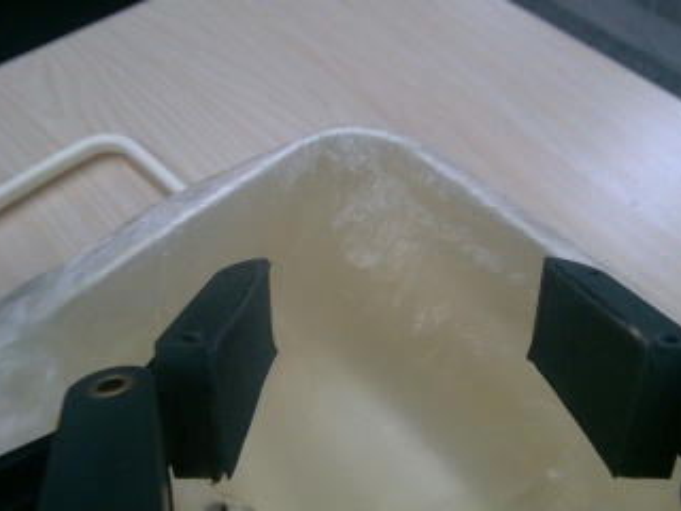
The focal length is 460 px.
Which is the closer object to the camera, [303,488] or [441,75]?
[303,488]

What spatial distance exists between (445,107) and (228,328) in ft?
1.02

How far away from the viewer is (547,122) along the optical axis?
1.097 feet

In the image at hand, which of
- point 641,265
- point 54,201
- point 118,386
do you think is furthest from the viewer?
point 54,201

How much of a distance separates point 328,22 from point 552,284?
36.6 centimetres

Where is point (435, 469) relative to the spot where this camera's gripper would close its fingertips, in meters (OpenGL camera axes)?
(0.033, -0.097, -0.113)

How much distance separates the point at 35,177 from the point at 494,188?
0.993 feet

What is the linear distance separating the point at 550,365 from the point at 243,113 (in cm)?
30.2

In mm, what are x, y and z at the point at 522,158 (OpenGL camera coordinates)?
(128, 68, -319)

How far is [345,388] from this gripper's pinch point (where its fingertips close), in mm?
143

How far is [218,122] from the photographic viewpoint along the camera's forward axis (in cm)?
34.0

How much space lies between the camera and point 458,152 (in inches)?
12.67

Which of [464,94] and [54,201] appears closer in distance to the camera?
[54,201]

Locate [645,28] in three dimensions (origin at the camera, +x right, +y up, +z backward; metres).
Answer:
(0.948, 0.703, -1.384)

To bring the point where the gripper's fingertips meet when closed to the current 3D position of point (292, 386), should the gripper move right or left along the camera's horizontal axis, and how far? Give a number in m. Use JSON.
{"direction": "left", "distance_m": 0.038}

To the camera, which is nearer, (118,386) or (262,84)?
(118,386)

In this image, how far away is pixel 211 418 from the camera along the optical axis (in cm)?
7.0

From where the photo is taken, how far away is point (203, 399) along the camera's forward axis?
0.07 metres

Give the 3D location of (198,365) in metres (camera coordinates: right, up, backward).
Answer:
(-0.020, -0.016, -0.068)

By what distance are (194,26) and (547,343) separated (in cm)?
40.0

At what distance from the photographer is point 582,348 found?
0.272 feet

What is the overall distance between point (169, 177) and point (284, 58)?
0.14 m

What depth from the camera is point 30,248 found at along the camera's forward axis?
0.960ft

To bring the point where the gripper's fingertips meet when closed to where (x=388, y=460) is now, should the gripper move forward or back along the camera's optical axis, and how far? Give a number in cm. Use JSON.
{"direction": "forward", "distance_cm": 11.6}

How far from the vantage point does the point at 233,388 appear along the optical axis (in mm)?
76

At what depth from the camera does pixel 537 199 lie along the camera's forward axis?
0.990 ft

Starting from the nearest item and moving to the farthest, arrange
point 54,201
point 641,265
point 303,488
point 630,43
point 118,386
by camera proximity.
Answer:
point 118,386 < point 303,488 < point 641,265 < point 54,201 < point 630,43
